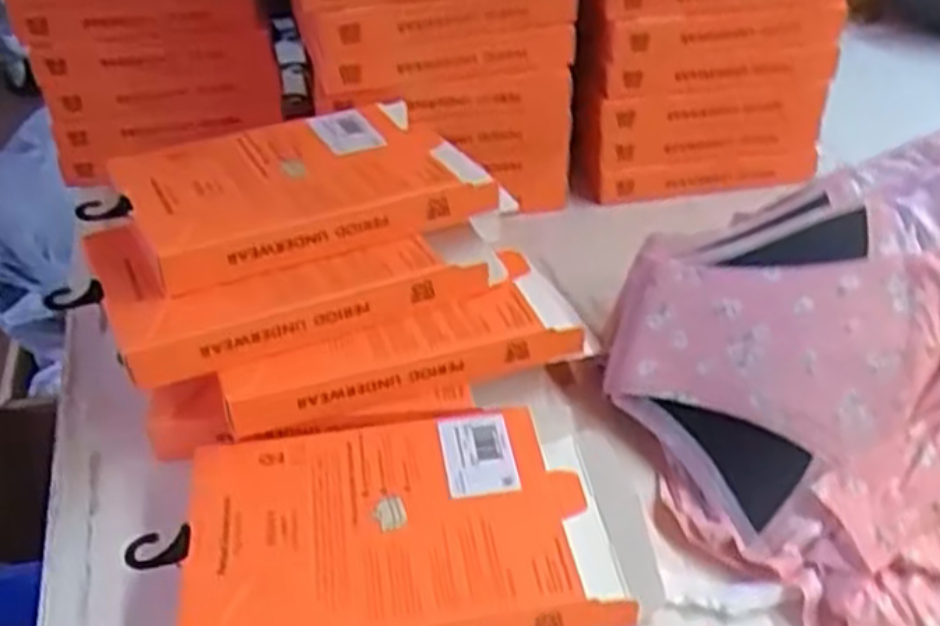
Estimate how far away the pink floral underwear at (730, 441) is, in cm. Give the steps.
Opposite edges: (818, 193), (747, 537)
Real size ≈ 18.3 cm
Apparent size = sqrt((818 - 747)^2 + (537 - 193)^2) = 351 px
Focal length ≈ 990 px
Depth = focal length * real size / apparent size = 990 * 18.3 / 351 = 51.6 cm
